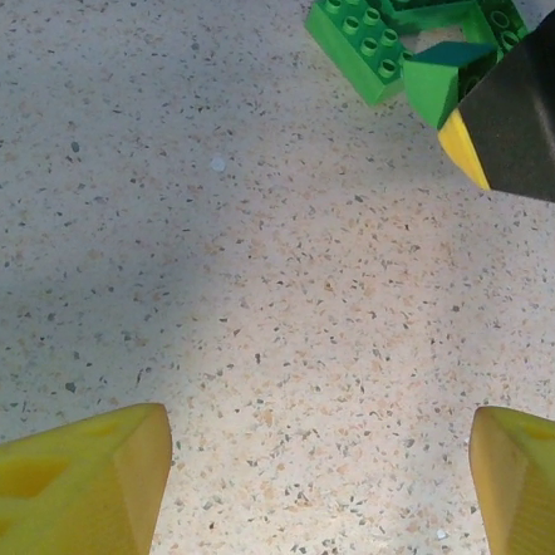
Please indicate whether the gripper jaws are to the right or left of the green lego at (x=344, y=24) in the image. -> left
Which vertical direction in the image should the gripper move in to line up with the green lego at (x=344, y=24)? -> up
